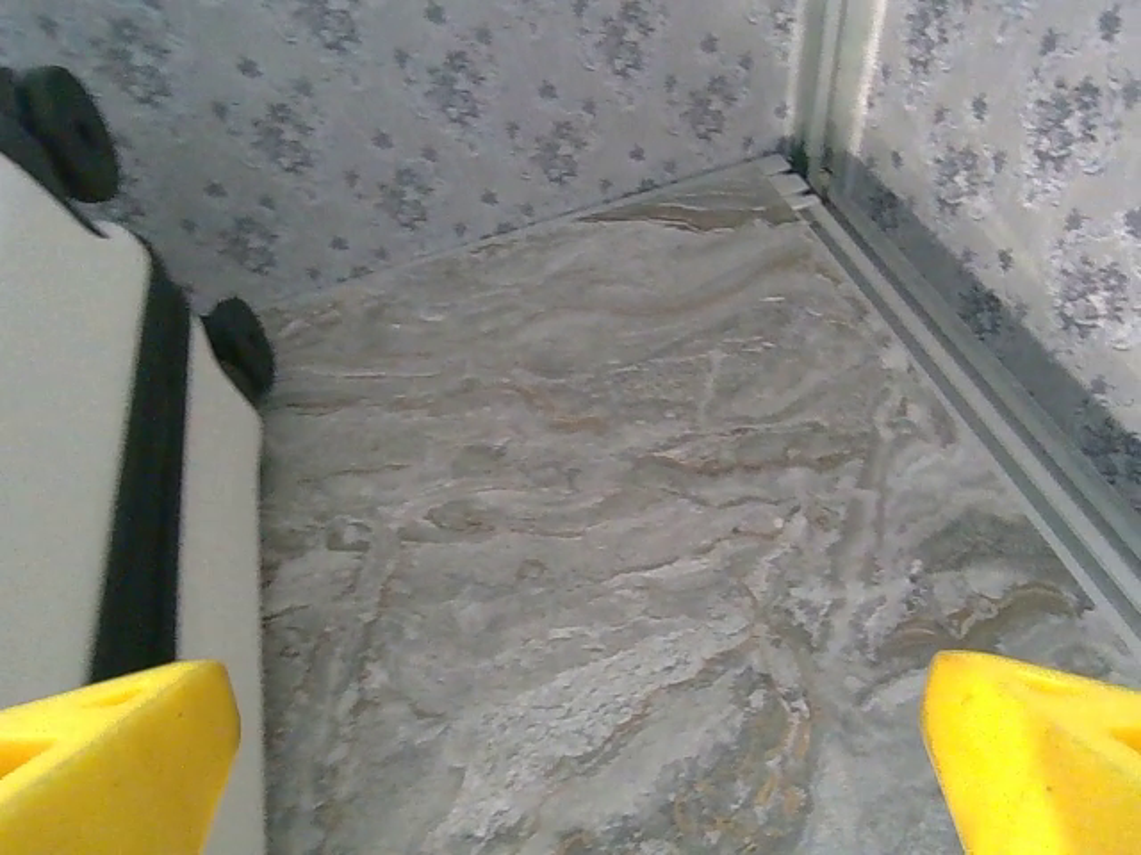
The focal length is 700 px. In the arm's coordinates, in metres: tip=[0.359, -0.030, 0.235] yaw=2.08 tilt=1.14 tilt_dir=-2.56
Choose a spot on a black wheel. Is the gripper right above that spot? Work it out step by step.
Black wheel: at (61, 116)
Going straight down, the gripper lands: below the picture
Offset right in the picture: about -0.217 m
Offset up in the picture: about 0.259 m
Picture right, in the arm's axes = (cos(yaw), sin(yaw)) = (cos(2.08), sin(2.08)) = (-0.487, 0.873)
Picture up, in the arm's axes = (-sin(yaw), cos(yaw)) = (-0.873, -0.487)
Move = offset right * picture right + offset up * picture up = -0.217 * (-0.487, 0.873) + 0.259 * (-0.873, -0.487) = (-0.120, -0.316) m
Goal = tip + move = (0.359, -0.030) + (-0.120, -0.316) = (0.239, -0.346) m
Length of the move = sqrt((-0.120)^2 + (-0.316)^2) = 0.338 m
Lined up (within 0.02 m)? 0.338 >= 0.02, so no
